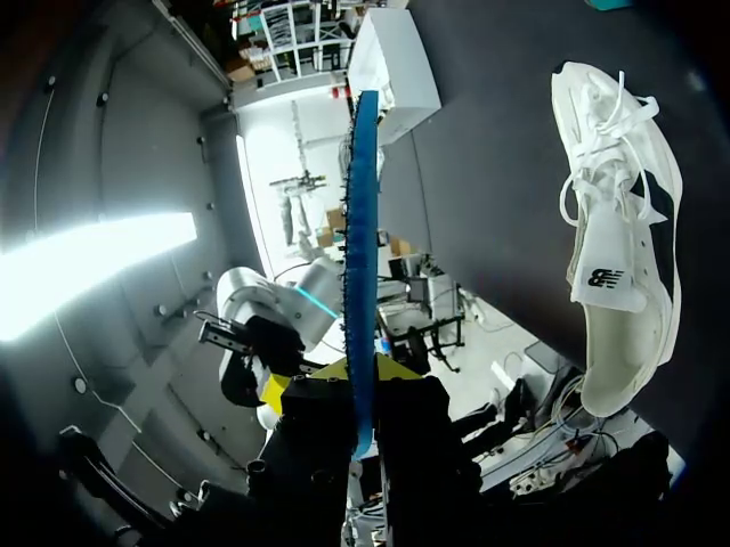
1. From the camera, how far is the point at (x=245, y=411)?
3405 millimetres
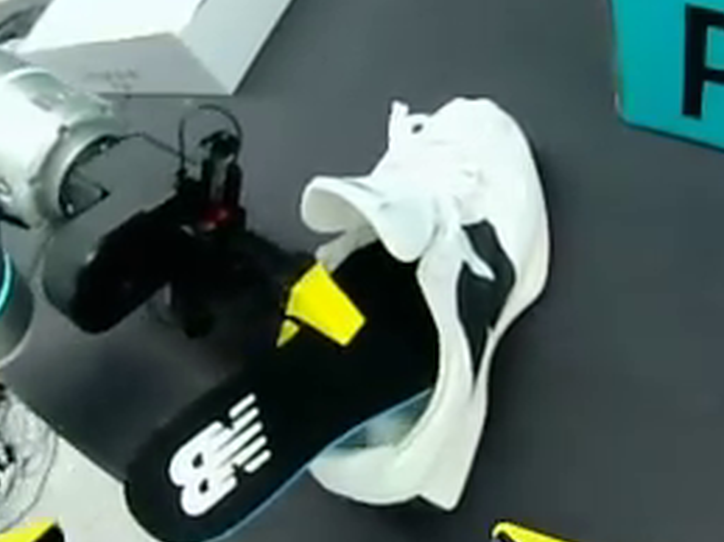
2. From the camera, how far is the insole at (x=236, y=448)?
249 millimetres
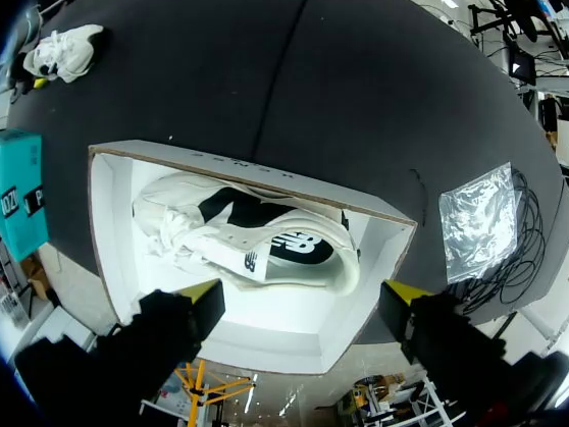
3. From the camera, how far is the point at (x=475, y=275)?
294 millimetres
